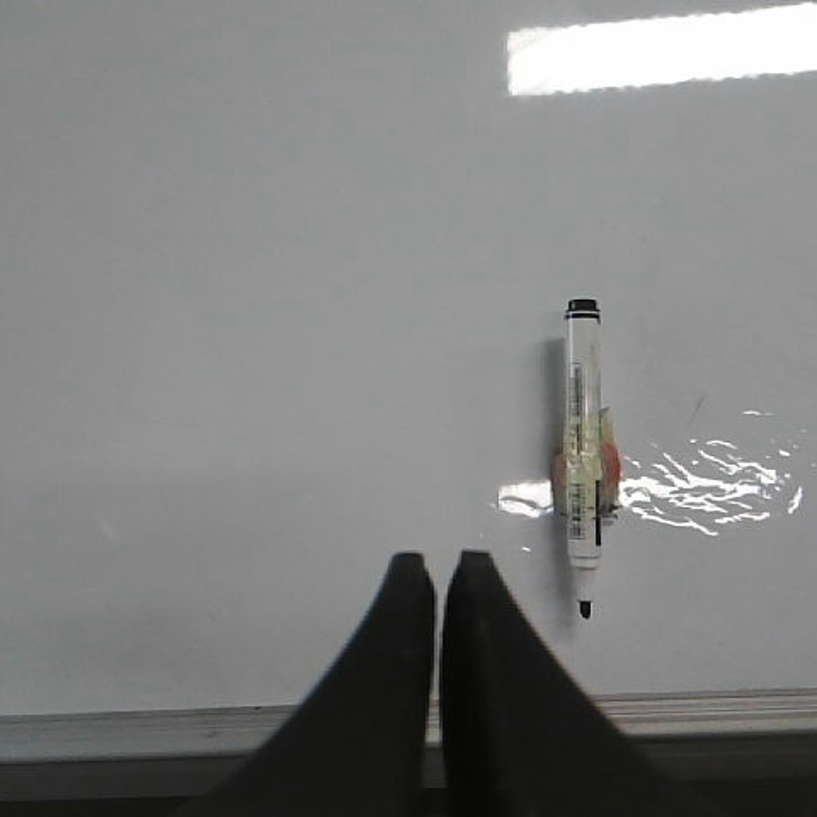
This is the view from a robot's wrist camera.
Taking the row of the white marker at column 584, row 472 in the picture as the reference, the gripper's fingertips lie below it.
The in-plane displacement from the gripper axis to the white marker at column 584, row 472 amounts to 6.5 cm right and 9.2 cm down.
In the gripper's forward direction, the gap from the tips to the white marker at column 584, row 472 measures 22.1 cm.
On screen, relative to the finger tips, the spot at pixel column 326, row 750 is lower.
